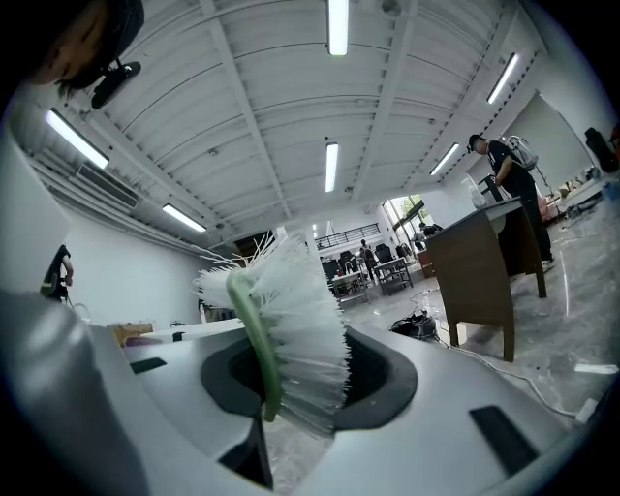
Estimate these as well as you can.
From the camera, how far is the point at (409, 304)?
Approximately 1.95 metres.
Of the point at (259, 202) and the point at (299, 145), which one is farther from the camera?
That would be the point at (259, 202).
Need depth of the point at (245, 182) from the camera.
2.47 metres.
